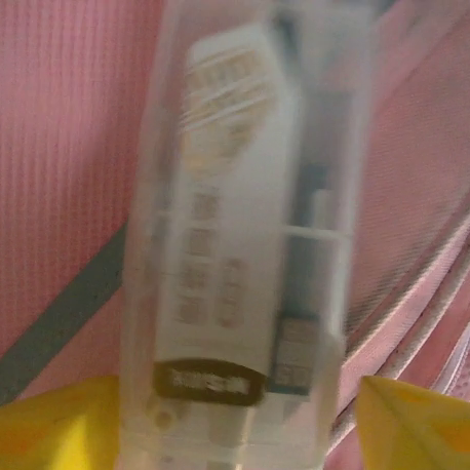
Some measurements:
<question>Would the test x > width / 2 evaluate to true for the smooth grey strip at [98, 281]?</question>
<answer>No.</answer>
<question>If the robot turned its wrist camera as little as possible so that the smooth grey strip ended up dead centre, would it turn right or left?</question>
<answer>Left.</answer>
